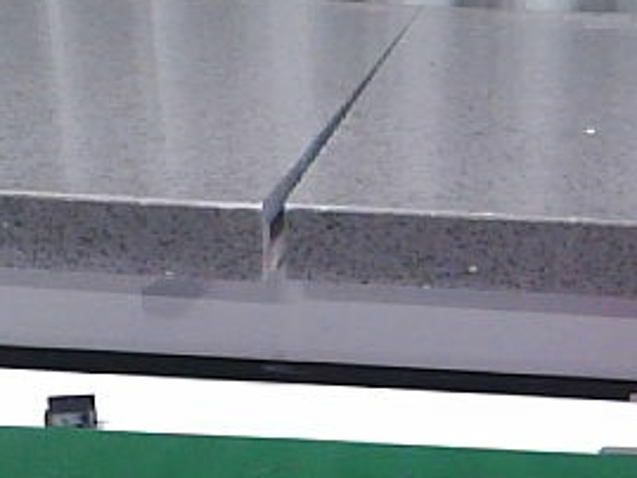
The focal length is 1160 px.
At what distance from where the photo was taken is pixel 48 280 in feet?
1.946

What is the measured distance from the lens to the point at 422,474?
1.220ft

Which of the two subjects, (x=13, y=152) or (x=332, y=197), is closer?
(x=332, y=197)

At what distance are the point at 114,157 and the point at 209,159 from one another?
49mm

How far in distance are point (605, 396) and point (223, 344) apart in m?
0.192

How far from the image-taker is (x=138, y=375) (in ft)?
1.966

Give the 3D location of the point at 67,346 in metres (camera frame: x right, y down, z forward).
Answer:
(-0.126, 0.055, 0.610)

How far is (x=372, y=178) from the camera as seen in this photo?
1.916ft

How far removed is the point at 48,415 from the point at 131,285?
0.080 meters

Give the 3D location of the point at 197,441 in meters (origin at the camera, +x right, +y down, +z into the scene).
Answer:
(-0.040, 0.068, 0.395)

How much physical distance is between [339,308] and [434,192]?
0.073 meters

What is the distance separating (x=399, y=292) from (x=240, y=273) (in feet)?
0.249

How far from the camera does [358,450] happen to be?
15.16 inches

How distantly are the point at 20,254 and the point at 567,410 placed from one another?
0.272m

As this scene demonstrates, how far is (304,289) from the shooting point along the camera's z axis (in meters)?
0.569

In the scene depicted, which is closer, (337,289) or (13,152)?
(337,289)

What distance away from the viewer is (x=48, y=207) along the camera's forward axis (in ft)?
1.849

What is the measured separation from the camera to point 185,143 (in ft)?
2.121

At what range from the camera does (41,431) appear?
0.404 metres

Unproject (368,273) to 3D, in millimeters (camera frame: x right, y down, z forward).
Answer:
(23, 16, 548)
